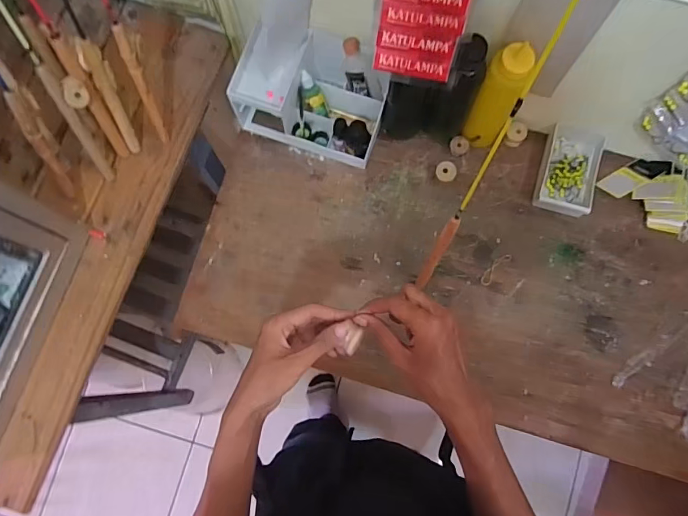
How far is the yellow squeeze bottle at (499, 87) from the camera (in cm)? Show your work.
Edge pixels: (524, 41), (473, 147)
Real span ≈ 17.0 cm
Apparent span = √((524 − 473)² + (147 − 41)²) = 118 px
Focal length ≈ 450 px
Depth = focal length × real span / apparent span = 450 × 17.0 / 118 = 64.8 cm
